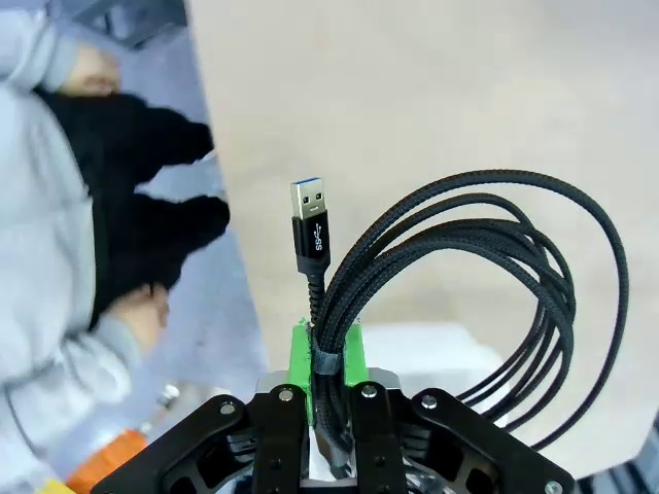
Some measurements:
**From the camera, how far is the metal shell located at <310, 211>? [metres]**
Approx. 0.125 metres.

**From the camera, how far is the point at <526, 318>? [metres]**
Approx. 0.388 metres.

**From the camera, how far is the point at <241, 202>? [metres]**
Approx. 0.387 metres.

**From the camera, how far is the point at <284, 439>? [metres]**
Approx. 0.090 metres.

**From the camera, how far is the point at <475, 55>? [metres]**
Approx. 0.314 metres.

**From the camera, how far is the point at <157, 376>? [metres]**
Approx. 1.602 metres.

